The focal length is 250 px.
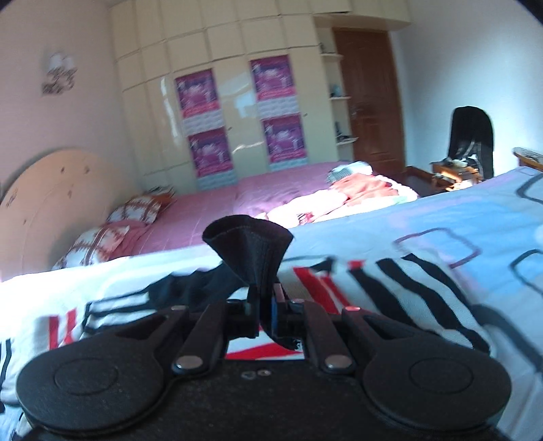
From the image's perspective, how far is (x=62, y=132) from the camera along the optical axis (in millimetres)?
1240

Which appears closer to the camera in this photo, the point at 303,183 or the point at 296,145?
the point at 303,183

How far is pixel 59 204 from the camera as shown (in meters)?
1.15

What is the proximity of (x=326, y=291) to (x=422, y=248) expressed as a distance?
0.17m

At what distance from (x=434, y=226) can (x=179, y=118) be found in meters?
2.45

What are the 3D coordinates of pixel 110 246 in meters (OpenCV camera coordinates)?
(-0.771, 0.074, 1.092)

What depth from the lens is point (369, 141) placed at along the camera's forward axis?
293.7 centimetres

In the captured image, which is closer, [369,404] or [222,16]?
[369,404]

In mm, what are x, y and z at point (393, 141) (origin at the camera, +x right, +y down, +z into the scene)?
(1688, -1190, 2961)

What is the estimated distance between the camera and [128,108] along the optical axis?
2.11 metres

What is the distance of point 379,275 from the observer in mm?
299

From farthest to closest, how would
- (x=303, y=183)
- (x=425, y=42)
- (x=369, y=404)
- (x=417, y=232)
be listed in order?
(x=425, y=42)
(x=303, y=183)
(x=417, y=232)
(x=369, y=404)

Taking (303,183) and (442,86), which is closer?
(303,183)

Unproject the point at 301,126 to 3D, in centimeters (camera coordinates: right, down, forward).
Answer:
(35.4, -105.5, 239.7)

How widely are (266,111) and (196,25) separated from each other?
118.7 centimetres

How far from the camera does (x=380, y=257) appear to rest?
334 mm

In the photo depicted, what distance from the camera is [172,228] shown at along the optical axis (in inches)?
56.36

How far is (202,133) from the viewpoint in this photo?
2332 mm

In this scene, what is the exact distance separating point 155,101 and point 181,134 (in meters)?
0.45

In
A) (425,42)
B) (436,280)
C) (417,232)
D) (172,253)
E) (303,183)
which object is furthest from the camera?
(425,42)

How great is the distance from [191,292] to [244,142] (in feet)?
7.51

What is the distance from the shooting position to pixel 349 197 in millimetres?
1215

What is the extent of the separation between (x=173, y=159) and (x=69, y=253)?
1.61 meters
